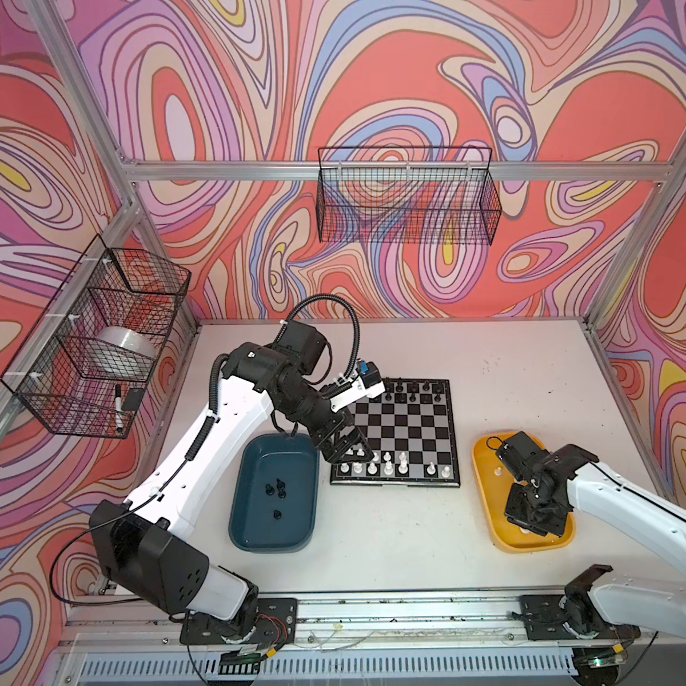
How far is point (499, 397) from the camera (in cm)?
106.7
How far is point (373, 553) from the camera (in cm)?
83.1
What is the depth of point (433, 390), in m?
1.065
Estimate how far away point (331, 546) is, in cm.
83.7
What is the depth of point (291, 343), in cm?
59.8
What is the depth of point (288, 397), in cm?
55.3
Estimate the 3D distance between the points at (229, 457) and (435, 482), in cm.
53.9
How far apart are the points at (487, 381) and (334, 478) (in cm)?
47.8
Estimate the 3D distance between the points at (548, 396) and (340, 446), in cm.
67.4
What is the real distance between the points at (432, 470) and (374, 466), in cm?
12.7
